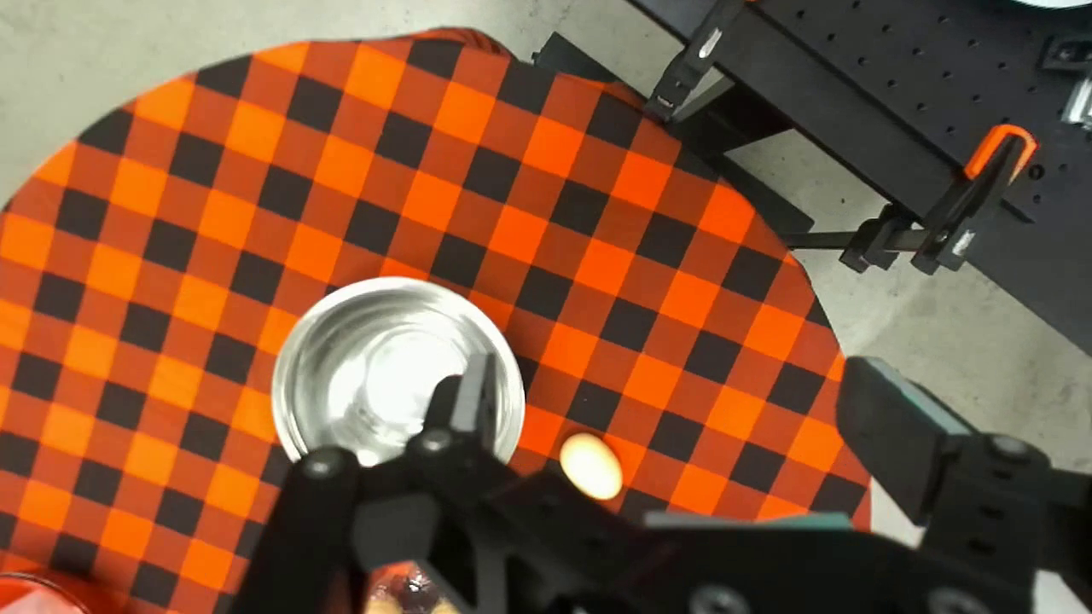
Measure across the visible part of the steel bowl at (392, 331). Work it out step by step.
True size ~ 19.1 cm
Edge pixels: (273, 375), (517, 366)
Apparent size = sqrt((517 - 273)**2 + (375 - 366)**2) = 244 px
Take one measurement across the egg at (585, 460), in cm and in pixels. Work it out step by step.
True size ~ 6.3 cm
Edge pixels: (566, 440), (617, 492)
Apparent size = sqrt((617 - 566)**2 + (492 - 440)**2) = 73 px
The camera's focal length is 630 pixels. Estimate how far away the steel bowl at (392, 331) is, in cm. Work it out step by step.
Depth = focal length * true size / apparent size = 630 * 19.1 / 244 = 49.3 cm
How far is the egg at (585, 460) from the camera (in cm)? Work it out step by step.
Depth = focal length * true size / apparent size = 630 * 6.3 / 73 = 54.4 cm
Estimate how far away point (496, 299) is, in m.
0.561
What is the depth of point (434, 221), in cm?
55.2
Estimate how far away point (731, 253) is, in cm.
54.9
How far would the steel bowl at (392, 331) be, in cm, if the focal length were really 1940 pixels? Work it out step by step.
Depth = focal length * true size / apparent size = 1940 * 19.1 / 244 = 151.9 cm
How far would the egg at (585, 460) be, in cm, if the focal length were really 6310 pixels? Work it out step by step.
Depth = focal length * true size / apparent size = 6310 * 6.3 / 73 = 544.6 cm
